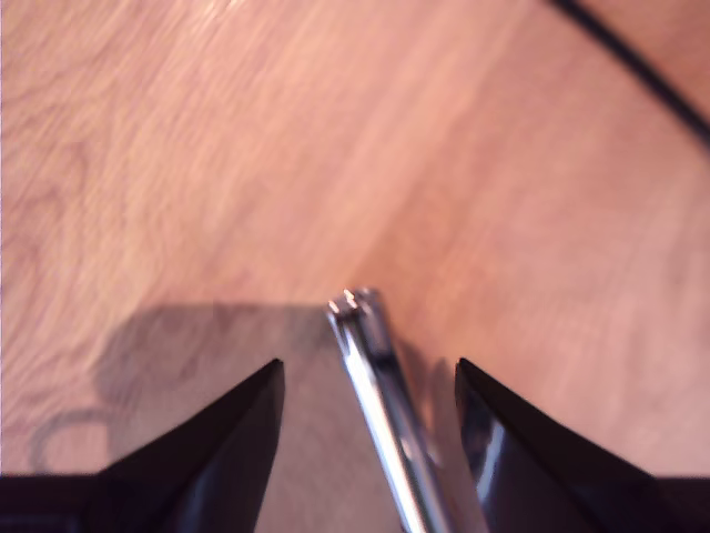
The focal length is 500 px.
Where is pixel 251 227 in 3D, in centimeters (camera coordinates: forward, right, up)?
(14.0, -3.1, 1.1)

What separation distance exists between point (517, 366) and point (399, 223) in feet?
0.20

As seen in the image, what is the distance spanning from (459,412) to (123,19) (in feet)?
0.42

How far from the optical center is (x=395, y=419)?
0.487 ft

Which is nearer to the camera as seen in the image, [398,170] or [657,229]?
[398,170]

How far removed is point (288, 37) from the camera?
13.4cm

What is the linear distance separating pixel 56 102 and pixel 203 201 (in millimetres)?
42

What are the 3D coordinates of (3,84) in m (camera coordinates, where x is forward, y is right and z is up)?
(0.123, -0.087, 0.044)

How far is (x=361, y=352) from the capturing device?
0.471 ft

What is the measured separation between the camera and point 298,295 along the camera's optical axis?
146 mm

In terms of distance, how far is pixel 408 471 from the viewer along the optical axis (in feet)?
0.50

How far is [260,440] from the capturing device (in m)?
0.11

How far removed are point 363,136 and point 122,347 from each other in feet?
0.29

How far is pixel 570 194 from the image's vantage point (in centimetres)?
15.8

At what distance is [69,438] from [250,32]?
12.1cm

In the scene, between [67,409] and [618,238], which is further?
[618,238]

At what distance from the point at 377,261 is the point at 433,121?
4.3cm

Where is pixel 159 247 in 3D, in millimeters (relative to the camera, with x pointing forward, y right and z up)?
(136, -55, 5)

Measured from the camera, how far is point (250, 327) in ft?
0.48

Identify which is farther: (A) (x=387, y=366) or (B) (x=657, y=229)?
(B) (x=657, y=229)

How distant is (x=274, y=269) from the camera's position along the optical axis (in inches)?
5.65
